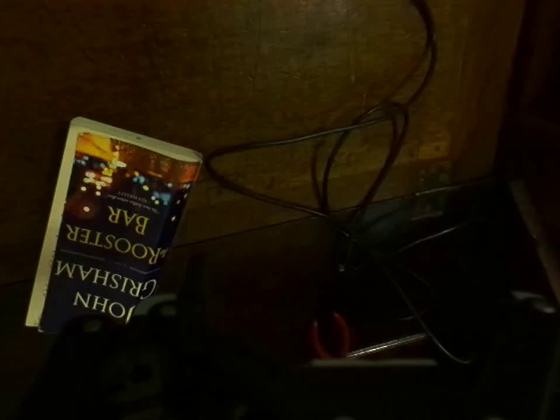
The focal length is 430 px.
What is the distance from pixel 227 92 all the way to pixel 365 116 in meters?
0.136

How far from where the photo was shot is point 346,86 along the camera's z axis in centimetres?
39.1

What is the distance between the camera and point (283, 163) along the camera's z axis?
405 millimetres

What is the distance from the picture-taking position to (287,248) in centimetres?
45.3

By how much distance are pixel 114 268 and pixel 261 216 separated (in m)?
0.147

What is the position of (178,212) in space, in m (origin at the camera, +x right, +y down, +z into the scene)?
(-0.086, 0.002, 0.357)

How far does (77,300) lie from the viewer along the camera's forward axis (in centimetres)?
36.1

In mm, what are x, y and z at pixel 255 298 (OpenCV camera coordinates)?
(-28, 98, 471)

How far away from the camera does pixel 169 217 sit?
13.69 inches

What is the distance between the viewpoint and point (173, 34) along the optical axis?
1.058 feet

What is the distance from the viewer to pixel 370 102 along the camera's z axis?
0.405m

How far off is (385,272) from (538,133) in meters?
0.213

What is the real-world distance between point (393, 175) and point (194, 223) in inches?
8.28

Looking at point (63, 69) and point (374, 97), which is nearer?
point (63, 69)

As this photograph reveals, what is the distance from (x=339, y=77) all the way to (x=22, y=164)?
0.276 metres

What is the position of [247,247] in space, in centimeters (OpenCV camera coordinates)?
(-3.3, 3.8, 43.5)

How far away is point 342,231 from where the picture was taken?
0.463 m

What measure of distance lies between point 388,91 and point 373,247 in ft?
0.565

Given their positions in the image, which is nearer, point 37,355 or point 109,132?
point 109,132

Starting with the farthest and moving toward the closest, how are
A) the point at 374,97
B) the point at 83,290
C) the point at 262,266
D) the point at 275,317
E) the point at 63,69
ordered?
the point at 275,317 → the point at 262,266 → the point at 374,97 → the point at 83,290 → the point at 63,69

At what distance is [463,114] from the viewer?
0.446m

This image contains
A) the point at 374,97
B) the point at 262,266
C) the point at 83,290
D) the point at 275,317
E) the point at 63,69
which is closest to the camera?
the point at 63,69

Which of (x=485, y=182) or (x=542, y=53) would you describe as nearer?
(x=542, y=53)
